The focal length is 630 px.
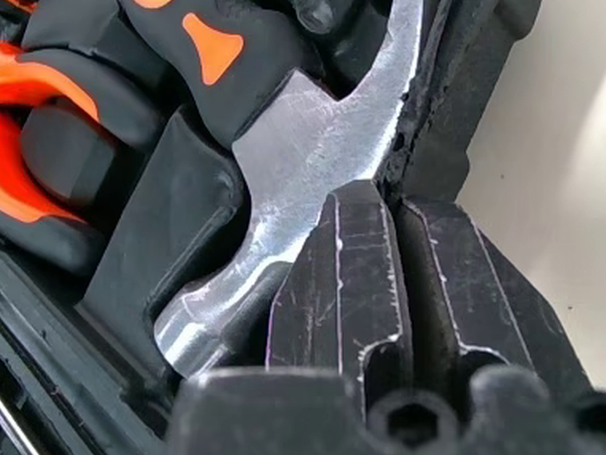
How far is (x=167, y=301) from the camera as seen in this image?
143mm

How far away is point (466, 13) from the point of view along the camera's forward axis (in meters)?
0.101

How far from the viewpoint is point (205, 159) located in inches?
5.81

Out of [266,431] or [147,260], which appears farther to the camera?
[147,260]

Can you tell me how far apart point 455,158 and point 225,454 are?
0.258 feet

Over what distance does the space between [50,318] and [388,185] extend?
97 millimetres

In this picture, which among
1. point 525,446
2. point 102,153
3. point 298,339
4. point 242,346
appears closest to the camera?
point 525,446

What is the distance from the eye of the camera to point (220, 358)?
4.70 inches

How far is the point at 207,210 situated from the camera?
0.144 metres

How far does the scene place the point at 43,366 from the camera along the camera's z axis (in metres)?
0.156

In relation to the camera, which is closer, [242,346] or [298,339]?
[298,339]

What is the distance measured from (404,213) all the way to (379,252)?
2.5 centimetres

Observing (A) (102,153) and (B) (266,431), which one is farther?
(A) (102,153)

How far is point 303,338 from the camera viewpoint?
6.6 cm

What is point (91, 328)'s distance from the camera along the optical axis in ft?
0.498

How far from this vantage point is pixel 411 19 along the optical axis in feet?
0.352

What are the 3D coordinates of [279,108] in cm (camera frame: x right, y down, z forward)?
(-0.5, -2.5, 13.4)

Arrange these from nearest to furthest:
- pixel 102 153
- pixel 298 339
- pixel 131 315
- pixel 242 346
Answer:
pixel 298 339
pixel 242 346
pixel 131 315
pixel 102 153

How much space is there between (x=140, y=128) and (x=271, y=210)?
54 mm

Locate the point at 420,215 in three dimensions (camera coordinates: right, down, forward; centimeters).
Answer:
(1.7, -0.2, 9.0)

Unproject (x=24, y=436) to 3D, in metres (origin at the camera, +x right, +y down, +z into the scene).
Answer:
(-0.068, 0.051, 0.162)

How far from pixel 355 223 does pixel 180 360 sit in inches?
2.54
